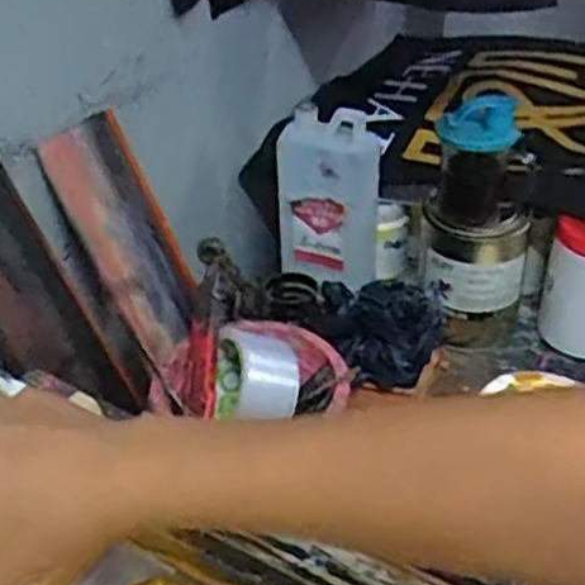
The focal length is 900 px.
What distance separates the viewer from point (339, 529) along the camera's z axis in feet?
1.137

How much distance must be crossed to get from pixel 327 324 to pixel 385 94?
0.425 metres

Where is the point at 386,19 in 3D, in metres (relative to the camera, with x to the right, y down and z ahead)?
(0.126, -0.363, 1.204)

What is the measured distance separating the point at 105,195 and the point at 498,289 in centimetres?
39.5

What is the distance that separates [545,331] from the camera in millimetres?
1024

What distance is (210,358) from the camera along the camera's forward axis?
72.5 cm

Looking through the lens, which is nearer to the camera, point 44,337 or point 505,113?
point 44,337

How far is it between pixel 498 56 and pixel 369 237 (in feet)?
1.048

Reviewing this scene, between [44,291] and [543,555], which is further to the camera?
[44,291]

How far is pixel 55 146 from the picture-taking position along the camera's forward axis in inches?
30.14

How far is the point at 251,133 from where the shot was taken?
3.510 ft

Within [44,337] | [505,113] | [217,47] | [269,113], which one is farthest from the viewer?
[269,113]

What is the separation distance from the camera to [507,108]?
0.839 m

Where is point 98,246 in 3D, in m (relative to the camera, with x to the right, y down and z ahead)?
(-0.171, -0.041, 0.796)

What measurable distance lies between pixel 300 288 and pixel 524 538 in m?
0.593

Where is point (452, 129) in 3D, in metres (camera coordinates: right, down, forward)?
(0.147, -0.149, 0.824)

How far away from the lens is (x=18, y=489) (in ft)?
1.238

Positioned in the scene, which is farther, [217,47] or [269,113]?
[269,113]

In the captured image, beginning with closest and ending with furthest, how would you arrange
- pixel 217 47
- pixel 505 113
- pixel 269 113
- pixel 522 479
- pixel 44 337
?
pixel 522 479
pixel 44 337
pixel 505 113
pixel 217 47
pixel 269 113

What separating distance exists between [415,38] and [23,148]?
660 mm

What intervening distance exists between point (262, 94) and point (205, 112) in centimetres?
11.0

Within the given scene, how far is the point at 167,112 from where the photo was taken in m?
0.928

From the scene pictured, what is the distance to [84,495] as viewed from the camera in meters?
0.377
